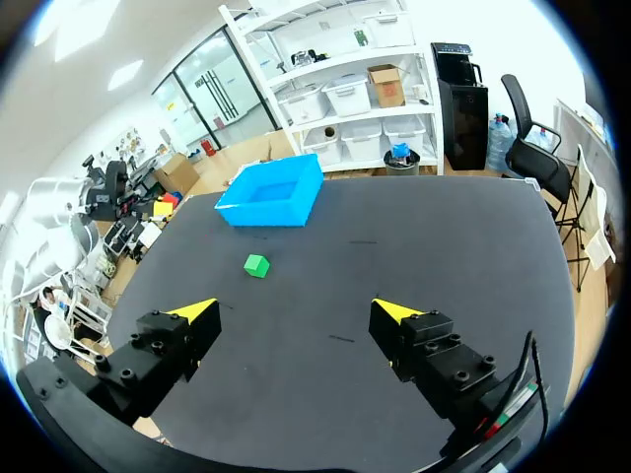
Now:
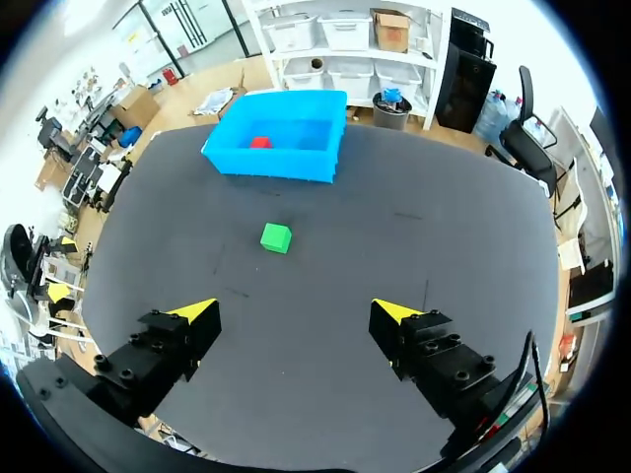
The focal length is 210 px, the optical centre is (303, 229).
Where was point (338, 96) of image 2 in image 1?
[313, 157]
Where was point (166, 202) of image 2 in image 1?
[190, 246]
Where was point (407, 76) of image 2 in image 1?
[414, 128]
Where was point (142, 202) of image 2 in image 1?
[173, 246]
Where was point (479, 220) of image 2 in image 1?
[442, 233]
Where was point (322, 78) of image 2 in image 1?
[339, 145]
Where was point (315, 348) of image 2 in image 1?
[274, 350]
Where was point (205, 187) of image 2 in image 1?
[219, 236]
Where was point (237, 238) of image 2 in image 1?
[234, 269]
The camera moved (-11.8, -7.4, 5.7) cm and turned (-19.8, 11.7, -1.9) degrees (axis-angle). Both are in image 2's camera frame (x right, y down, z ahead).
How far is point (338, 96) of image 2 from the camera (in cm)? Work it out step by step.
In image 1: (313, 157)
Lens distortion: too large to triangulate
Estimated depth: about 31.1 cm
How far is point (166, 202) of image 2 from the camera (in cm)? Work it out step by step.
In image 1: (190, 246)
Lens distortion: too large to triangulate
Estimated depth: about 37.5 cm
